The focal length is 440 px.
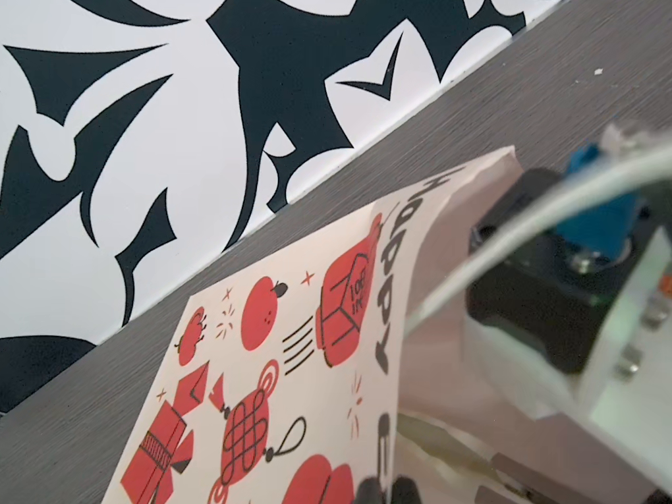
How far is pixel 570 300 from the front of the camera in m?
0.092

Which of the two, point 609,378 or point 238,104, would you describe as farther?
point 238,104

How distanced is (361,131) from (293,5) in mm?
143

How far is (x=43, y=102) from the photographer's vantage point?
0.403 meters

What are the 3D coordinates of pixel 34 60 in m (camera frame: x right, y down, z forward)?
(-0.238, -0.144, 0.383)

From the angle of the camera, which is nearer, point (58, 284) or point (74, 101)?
point (74, 101)

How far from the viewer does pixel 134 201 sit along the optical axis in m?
0.478

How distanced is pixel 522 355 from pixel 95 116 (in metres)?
0.434

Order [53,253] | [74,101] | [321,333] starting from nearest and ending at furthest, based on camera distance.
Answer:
[321,333] → [74,101] → [53,253]

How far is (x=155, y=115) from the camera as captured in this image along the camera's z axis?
1.428ft

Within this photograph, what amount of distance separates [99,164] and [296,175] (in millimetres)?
193

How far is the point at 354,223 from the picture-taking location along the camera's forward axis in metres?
0.183

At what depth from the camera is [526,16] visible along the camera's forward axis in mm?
489

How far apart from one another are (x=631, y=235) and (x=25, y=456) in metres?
0.586

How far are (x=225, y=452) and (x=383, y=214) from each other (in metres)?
0.103

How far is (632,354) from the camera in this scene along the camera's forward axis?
86 mm

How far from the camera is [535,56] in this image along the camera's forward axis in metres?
0.434

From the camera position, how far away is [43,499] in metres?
0.444

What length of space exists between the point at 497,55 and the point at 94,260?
481 mm

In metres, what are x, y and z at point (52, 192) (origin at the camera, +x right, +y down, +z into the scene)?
(-0.264, -0.053, 0.448)

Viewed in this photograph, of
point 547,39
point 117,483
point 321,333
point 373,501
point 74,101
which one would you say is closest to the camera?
point 373,501

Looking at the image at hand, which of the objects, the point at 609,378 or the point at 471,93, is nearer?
the point at 609,378

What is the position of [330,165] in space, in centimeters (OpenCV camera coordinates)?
(-0.2, -9.6, 52.2)
